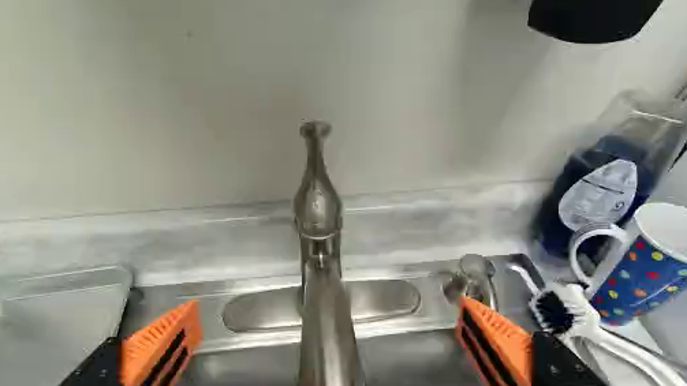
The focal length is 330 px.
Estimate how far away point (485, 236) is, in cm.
48.7
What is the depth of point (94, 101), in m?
0.312
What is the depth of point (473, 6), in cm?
29.0
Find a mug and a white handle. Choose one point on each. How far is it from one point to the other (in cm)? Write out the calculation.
Mug: pixel (672, 244), depth ≈ 32.3 cm
White handle: pixel (611, 229), depth ≈ 34.9 cm
Offset across the image ≈ 4.6 cm
Depth offset = 34.9 - 32.3 = 2.6 cm
Distance = sqrt(offset across the image^2 + depth offset^2) = sqrt(4.6^2 + 2.6^2) = 5.3 cm
